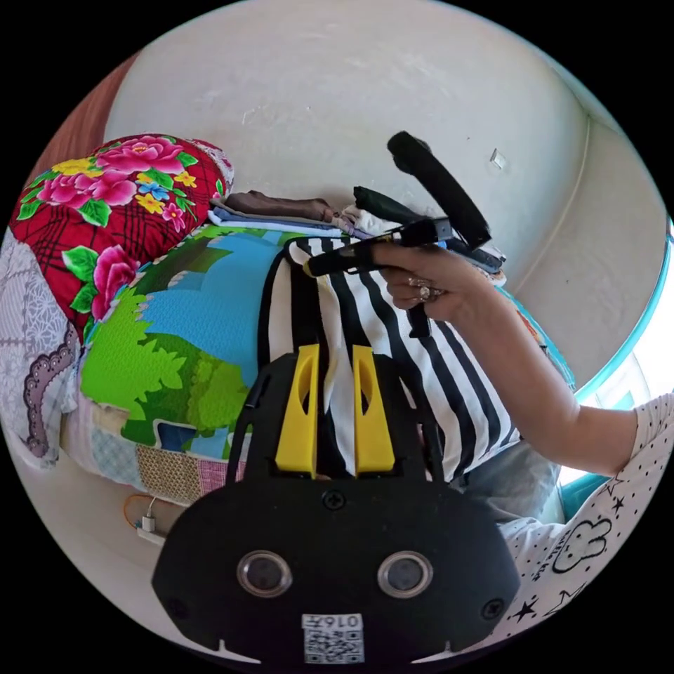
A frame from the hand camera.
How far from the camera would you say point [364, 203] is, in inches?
28.0 inches
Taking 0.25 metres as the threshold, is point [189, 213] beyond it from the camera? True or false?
true
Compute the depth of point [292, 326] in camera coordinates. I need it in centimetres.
31.8 centimetres
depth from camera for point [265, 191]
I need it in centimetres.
87.4 centimetres
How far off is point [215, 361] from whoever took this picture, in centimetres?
23.6 centimetres
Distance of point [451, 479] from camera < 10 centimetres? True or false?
false
